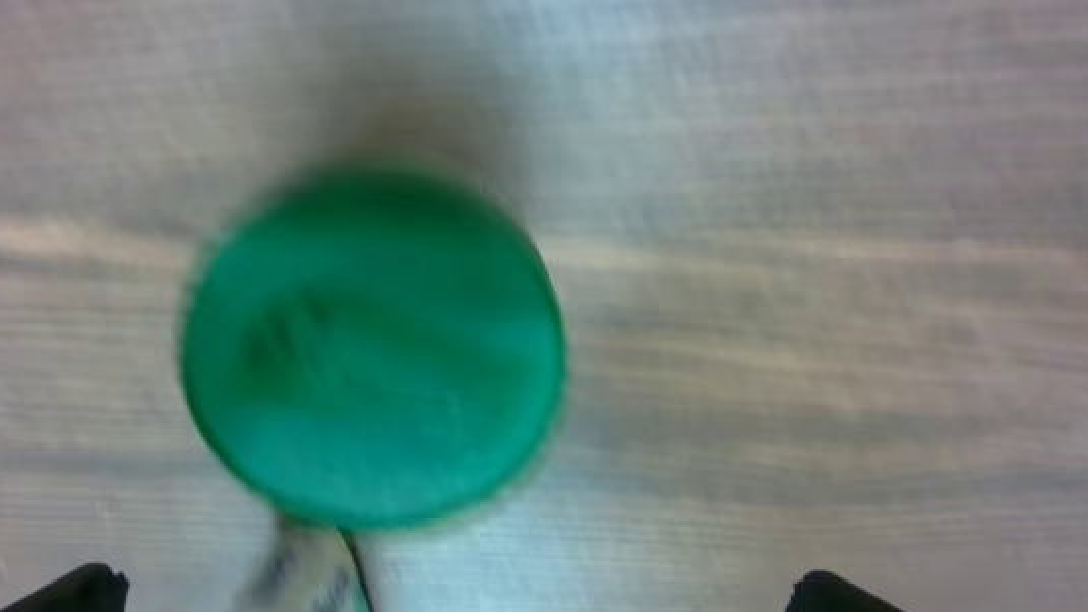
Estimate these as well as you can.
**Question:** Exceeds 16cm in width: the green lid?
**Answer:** No

